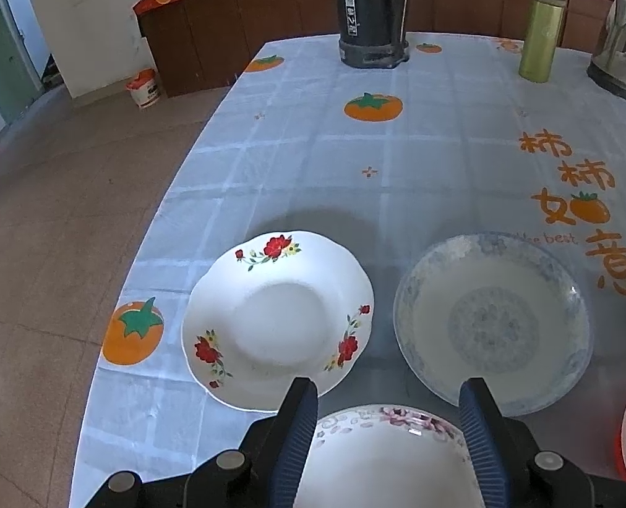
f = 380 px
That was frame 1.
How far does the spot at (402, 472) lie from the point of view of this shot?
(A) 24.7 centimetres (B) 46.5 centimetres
A
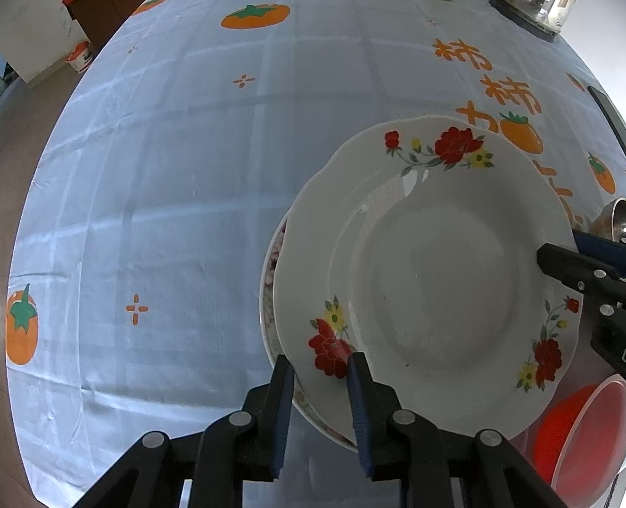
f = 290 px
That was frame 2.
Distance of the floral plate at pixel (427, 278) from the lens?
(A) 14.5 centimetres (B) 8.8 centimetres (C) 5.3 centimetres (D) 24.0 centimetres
A
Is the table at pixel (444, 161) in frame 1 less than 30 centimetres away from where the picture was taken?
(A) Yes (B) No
B
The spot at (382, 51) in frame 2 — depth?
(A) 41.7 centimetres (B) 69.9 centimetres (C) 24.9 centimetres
C
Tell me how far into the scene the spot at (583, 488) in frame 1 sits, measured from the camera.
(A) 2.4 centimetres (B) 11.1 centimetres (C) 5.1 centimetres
C
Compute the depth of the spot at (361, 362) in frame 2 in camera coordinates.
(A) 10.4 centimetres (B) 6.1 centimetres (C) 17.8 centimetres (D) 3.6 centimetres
A
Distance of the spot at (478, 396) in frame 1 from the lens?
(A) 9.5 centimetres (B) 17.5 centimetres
A
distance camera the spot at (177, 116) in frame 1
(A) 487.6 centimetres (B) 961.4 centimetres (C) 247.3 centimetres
C
